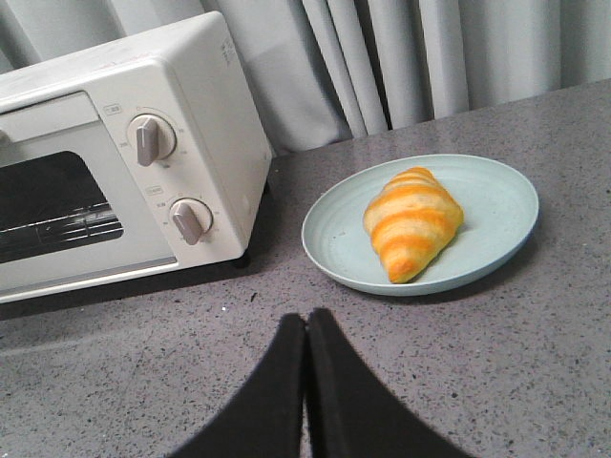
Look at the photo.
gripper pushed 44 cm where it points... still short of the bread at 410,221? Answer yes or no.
no
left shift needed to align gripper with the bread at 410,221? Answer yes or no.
no
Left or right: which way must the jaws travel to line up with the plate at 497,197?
right
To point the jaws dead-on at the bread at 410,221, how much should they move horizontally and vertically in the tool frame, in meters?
right: 0.083 m and down: 0.061 m
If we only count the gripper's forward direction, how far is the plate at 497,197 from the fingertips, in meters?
0.297 m
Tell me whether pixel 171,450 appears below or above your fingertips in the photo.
below
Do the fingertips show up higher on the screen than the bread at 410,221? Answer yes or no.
no
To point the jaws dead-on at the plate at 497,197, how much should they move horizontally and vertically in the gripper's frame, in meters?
right: 0.171 m and down: 0.058 m
